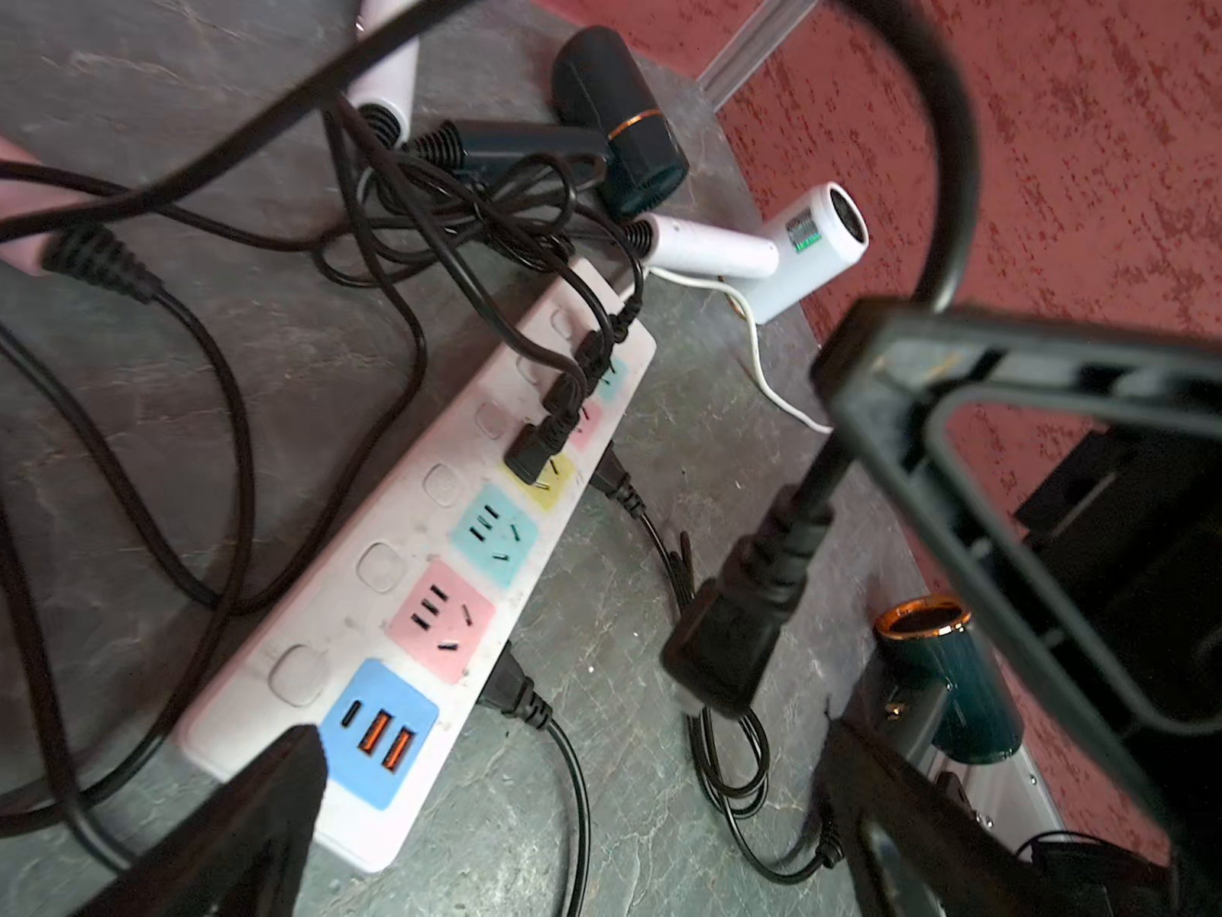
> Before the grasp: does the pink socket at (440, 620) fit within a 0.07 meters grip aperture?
yes
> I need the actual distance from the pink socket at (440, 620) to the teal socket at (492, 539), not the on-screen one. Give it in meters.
0.039 meters
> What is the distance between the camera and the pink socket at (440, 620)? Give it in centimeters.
20.1 centimeters
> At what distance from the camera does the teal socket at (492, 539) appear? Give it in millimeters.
226 millimeters
